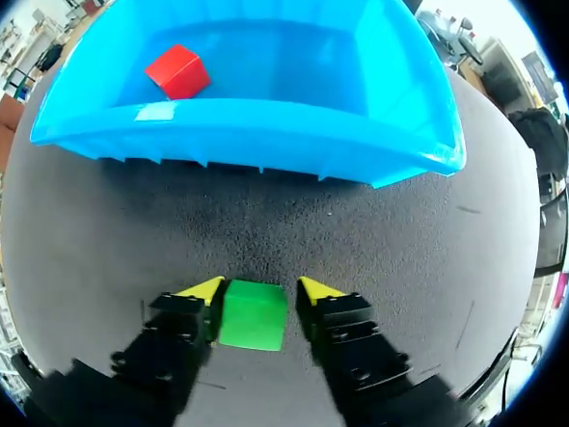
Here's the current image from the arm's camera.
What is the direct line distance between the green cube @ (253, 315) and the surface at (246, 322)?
0.5 cm

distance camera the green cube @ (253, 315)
8.6 cm

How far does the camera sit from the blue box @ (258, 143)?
7.5 cm

